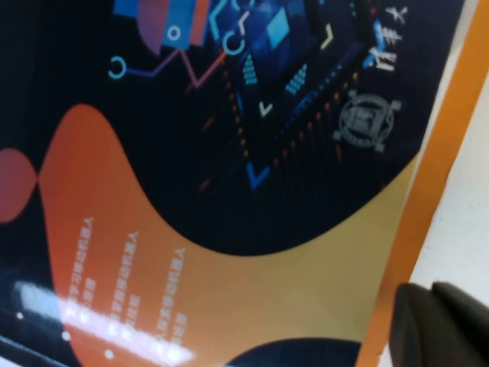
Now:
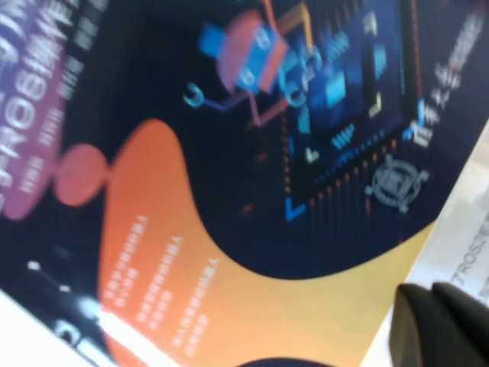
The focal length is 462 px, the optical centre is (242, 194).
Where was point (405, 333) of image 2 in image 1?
on the gripper
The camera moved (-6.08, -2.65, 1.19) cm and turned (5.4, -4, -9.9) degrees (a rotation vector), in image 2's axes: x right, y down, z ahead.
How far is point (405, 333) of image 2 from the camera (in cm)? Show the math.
Match in image 1: it moves with the camera, so can't triangulate
Depth ≈ 10.6 cm
